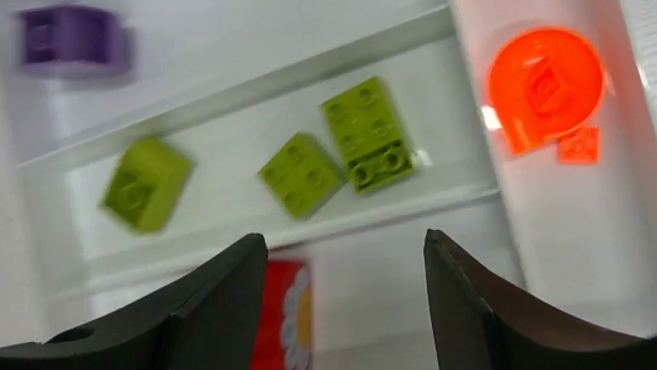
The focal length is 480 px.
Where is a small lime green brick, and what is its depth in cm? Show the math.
Position in the image: (152, 171)
Endpoints: (127, 224), (167, 144)
Size in pixels = sqrt((167 - 127)^2 + (224 - 144)^2) = 89 px
Physical size ≈ 4.9 cm
Distance from the camera = focal length * physical size / size in pixels = 480 * 4.9 / 89 = 26.4 cm
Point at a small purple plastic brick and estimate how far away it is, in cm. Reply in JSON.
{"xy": [68, 41], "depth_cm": 25.3}
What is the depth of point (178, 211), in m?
0.280
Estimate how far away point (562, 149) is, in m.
0.216
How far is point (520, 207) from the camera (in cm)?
22.4
